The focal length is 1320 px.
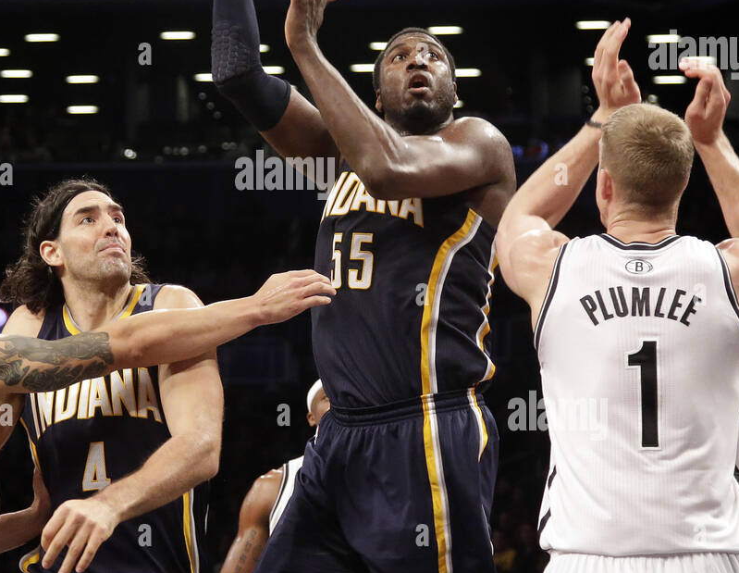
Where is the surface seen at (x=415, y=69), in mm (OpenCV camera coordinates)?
(153, -715, 4359)

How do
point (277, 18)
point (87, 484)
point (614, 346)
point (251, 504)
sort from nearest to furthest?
point (614, 346)
point (87, 484)
point (251, 504)
point (277, 18)

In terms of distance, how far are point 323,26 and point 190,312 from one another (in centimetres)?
1322

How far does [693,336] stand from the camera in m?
3.31

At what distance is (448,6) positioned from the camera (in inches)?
605

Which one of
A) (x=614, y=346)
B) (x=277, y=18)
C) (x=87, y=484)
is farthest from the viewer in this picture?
(x=277, y=18)

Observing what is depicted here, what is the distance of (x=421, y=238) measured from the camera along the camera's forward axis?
422 cm

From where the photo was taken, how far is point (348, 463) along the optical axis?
13.3ft

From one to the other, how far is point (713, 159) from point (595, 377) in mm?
810

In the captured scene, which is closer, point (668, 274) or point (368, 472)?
point (668, 274)

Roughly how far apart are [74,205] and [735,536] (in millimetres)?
2286

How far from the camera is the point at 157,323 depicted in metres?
3.82

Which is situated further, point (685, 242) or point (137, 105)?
point (137, 105)

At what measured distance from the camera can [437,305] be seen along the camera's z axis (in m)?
4.16

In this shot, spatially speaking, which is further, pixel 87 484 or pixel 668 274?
pixel 87 484

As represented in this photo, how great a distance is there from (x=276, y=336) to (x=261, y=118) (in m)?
8.38

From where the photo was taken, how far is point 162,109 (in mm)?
16755

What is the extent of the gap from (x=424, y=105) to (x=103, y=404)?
1.42m

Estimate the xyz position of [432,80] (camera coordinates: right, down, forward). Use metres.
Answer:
(0.21, -0.68, 4.36)

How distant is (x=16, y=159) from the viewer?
48.9ft

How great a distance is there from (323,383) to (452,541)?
0.75m

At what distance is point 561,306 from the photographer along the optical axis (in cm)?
336

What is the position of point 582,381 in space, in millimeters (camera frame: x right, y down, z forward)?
(525, 234, 3328)
